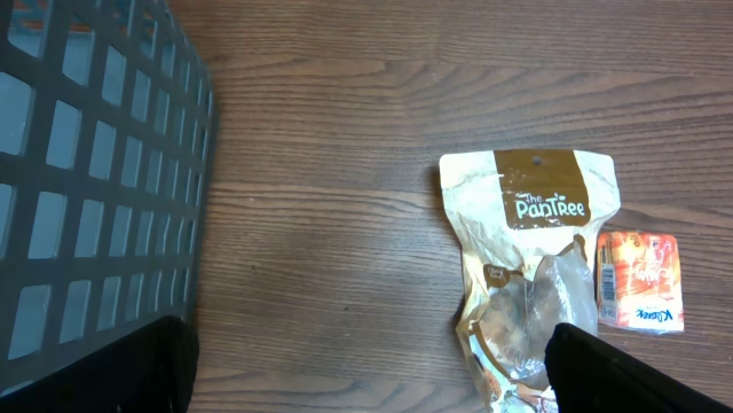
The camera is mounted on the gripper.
Right or left: which direction should I push the Pantree pouch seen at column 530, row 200 to close its gap with the photo's centre line?

left

If you swept your eyes up from the bottom edge of the picture, which of the orange packet seen at column 637, row 271 or the Pantree pouch would you come to first?

the orange packet

Suppose the image is rotated 180 degrees. Which of the orange packet seen at column 637, row 271 or the Pantree pouch would end up nearer the top edge?

the orange packet

Is the orange packet seen at column 637, row 271 closer to the image's right edge than to its left edge?

yes

To close the horizontal gap between the Pantree pouch and the gripper by moving only the Pantree pouch, should it be shifted right or left?

left

